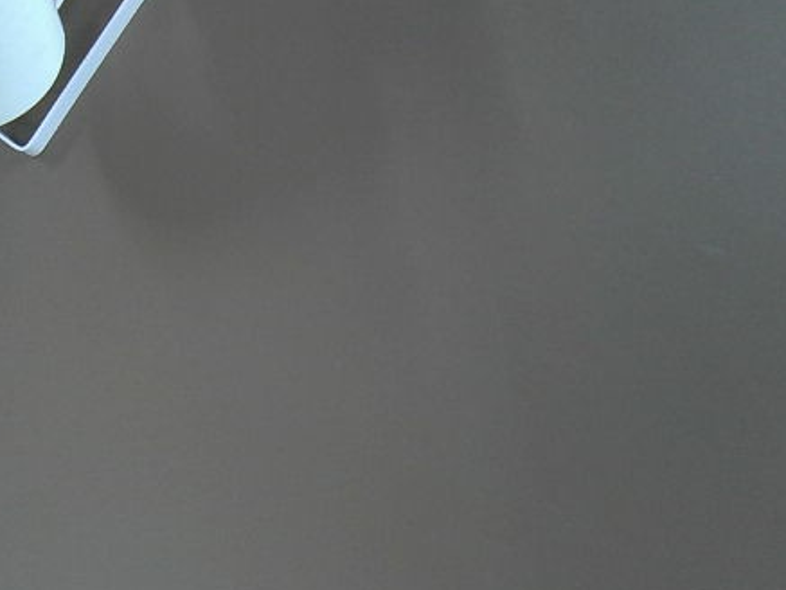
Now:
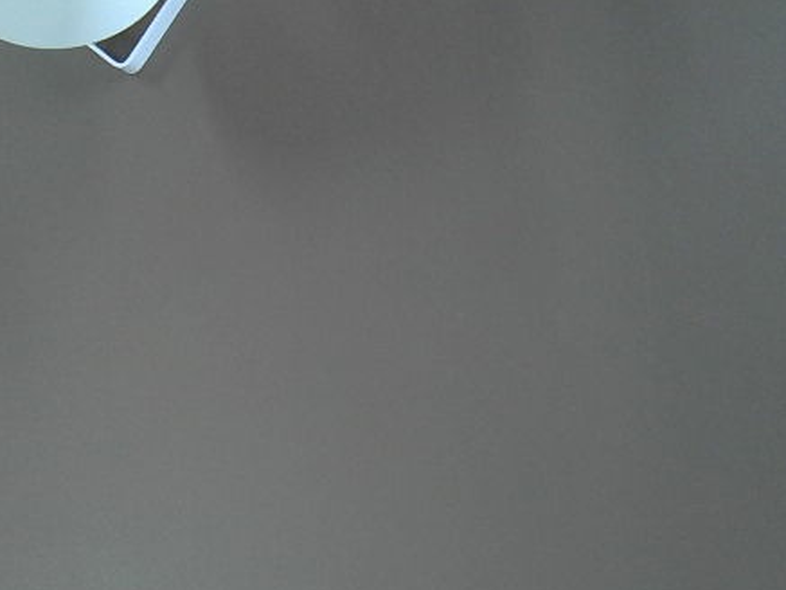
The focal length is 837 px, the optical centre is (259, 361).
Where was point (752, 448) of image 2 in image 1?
[603, 476]
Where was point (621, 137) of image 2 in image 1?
[469, 204]
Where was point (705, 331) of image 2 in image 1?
[554, 372]
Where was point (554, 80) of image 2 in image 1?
[409, 156]
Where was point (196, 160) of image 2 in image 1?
[95, 233]
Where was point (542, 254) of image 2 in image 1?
[407, 308]
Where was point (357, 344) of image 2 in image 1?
[247, 395]
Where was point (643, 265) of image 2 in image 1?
[495, 315]
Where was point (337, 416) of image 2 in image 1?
[232, 463]
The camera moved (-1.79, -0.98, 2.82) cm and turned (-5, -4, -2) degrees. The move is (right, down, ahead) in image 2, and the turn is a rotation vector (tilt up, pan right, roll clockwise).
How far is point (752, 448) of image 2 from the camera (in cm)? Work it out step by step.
Match in image 1: (603, 476)
Lens distortion: small
Without the rotation = (603, 476) rotated by (5, 4, 2) degrees = (667, 418)
Parallax in x = 667 - 752 = -85 px
Pixels from centre = 667 - 259 = 408 px
Depth = (focal length * move right - pixels from centre * move ahead) / parallax = (837 * (-1.79) - 408 * 2.82) / (-85) = (-1498.23 - 1150.56) / (-85) = -2648.79 / (-85) = 31.2 cm
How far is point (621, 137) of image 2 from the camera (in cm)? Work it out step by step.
Match in image 1: (469, 204)
Lens distortion: small
Without the rotation = (469, 204) rotated by (5, 4, 2) degrees = (544, 132)
Parallax in x = 544 - 621 = -77 px
Pixels from centre = 544 - 259 = 285 px
Depth = (focal length * move right - pixels from centre * move ahead) / parallax = (837 * (-1.79) - 285 * 2.82) / (-77) = (-1498.23 - 803.7) / (-77) = -2301.93 / (-77) = 29.9 cm
